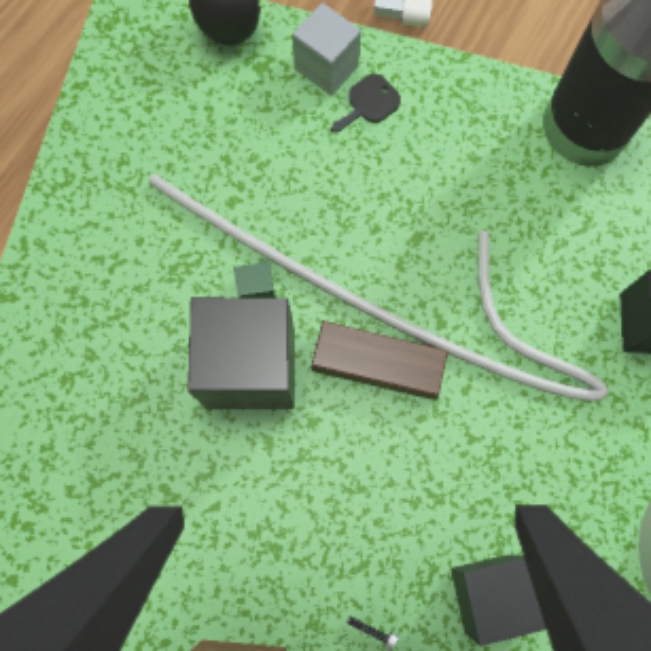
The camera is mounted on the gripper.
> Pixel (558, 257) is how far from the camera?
35.5 cm.
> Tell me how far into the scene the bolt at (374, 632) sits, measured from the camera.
Depth: 28.2 cm.
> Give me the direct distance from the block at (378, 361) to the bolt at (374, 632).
Looks like 14.0 cm.
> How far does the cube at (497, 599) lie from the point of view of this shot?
26.0 cm, roughly.
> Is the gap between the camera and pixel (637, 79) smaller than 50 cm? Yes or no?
Yes.
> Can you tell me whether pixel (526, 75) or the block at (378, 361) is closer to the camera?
The block at (378, 361) is closest.
